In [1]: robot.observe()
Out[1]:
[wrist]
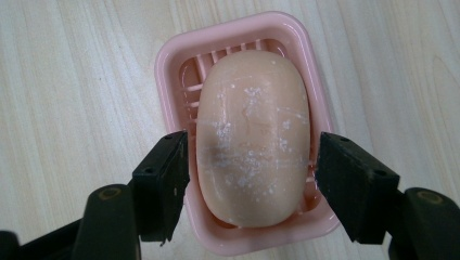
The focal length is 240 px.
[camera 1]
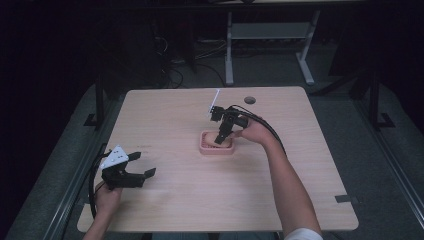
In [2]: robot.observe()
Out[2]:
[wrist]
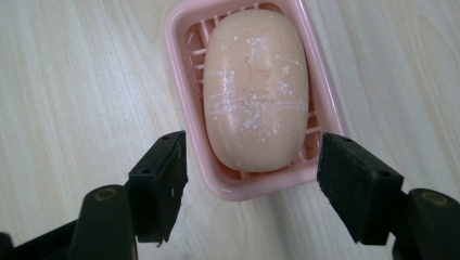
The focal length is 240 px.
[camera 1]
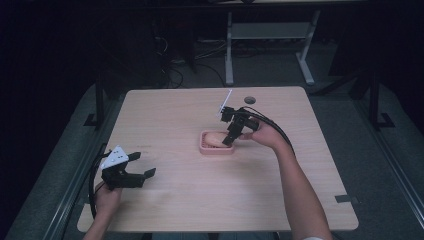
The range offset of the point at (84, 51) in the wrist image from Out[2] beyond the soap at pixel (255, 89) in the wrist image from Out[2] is 53 mm.
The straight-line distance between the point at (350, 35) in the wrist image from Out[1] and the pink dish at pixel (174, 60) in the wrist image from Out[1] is 115 mm.
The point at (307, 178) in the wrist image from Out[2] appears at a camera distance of 132 mm.
